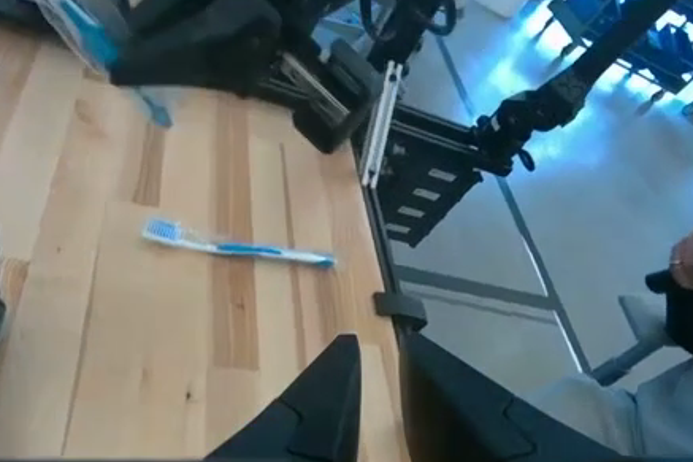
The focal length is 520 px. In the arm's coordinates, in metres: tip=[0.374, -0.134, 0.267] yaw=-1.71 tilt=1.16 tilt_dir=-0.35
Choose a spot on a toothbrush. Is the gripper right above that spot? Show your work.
Toothbrush: pixel (162, 232)
Where the gripper would land: below the picture
Gap right in the picture: about -0.055 m
Gap up in the picture: about 0.267 m
Picture right, in the arm's axes = (cos(yaw), sin(yaw)) = (cos(-1.71), sin(-1.71)) = (-0.139, -0.990)
Picture up, in the arm's axes = (-sin(yaw), cos(yaw)) = (0.990, -0.139)
Move = gap right * picture right + gap up * picture up = -0.055 * (-0.139, -0.990) + 0.267 * (0.990, -0.139) = (0.272, 0.017) m
Target = tip + move = (0.374, -0.134) + (0.272, 0.017) = (0.646, -0.117) m
Distance to move = sqrt(0.272^2 + 0.017^2) = 0.273 m
Lined up (within 0.02 m)? 0.273 >= 0.02, so no
